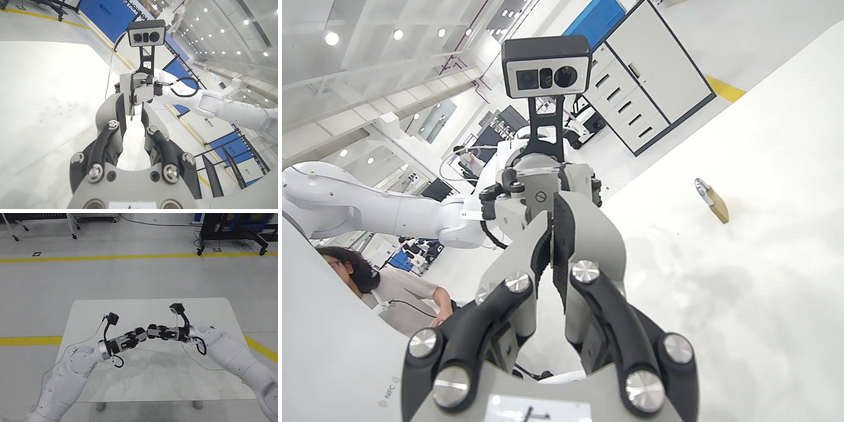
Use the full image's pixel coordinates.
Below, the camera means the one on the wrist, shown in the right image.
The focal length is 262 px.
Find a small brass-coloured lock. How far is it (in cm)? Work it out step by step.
Pixel: (713, 200)
Edge pixels: (696, 178), (729, 220)
Size in pixels = √((729 − 696)² + (220 − 178)²) = 53 px
True size ≈ 6.8 cm
Distance from the camera = focal length × true size ÷ size in pixels = 262 × 6.8 ÷ 53 = 33.6 cm
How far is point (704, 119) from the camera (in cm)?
197.4
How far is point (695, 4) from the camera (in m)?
4.20
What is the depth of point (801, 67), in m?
0.38
